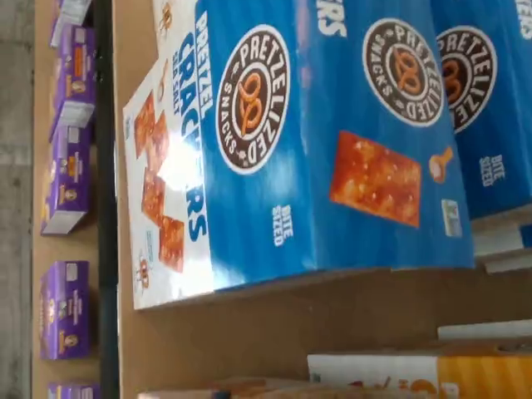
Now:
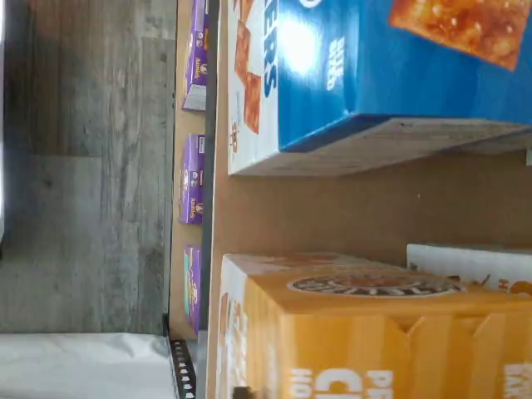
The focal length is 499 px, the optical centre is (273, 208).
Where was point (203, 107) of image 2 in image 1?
[68, 231]
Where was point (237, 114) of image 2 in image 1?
[148, 252]
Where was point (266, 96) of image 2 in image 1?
[192, 240]
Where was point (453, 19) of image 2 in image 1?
[373, 194]
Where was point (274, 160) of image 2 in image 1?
[201, 297]
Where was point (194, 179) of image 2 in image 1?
[62, 309]
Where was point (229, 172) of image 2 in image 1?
[136, 308]
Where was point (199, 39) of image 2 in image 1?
[64, 166]
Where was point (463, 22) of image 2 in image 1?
[380, 195]
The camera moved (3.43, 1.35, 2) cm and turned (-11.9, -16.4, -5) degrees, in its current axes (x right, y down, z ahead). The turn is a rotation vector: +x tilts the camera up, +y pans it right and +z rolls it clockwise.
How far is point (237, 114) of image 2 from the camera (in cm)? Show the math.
In image 1: (148, 252)
Lens distortion: small
With the camera's turn undone = (148, 252) rotated by (11.9, 16.4, 5) degrees = (295, 143)
Parallax in x = 295 − 237 = 58 px
Pixels from centre = 295 − 273 = 22 px
Depth = (focal length × move right − pixels from centre × move ahead) ÷ parallax = (499 × 3.43 − 22 × 2) ÷ 58 = (1711.57 − 44) ÷ 58 = 1667.57 ÷ 58 = 28.8 cm
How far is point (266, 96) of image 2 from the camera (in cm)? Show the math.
In image 1: (192, 240)
Lens distortion: small
With the camera's turn undone = (192, 240) rotated by (11.9, 16.4, 5) degrees = (338, 134)
Parallax in x = 338 − 266 = 72 px
Pixels from centre = 338 − 273 = 65 px
Depth = (focal length × move right − pixels from centre × move ahead) ÷ parallax = (499 × 3.43 − 65 × 2) ÷ 72 = (1711.57 − 130) ÷ 72 = 1581.57 ÷ 72 = 22.0 cm
